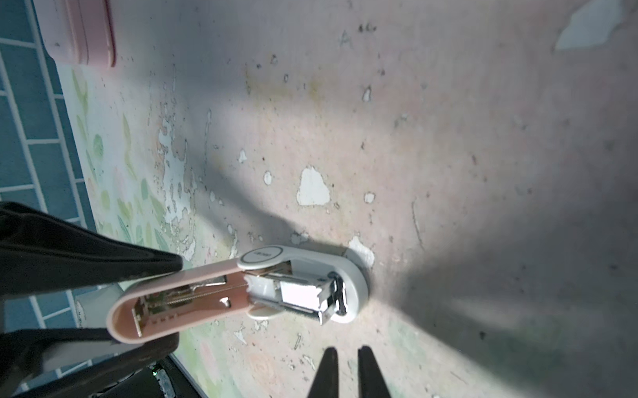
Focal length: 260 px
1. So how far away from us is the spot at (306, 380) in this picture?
0.159 m
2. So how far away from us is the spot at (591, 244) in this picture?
0.061 m
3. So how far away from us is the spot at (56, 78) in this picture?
0.454 m
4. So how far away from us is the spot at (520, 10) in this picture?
0.064 m
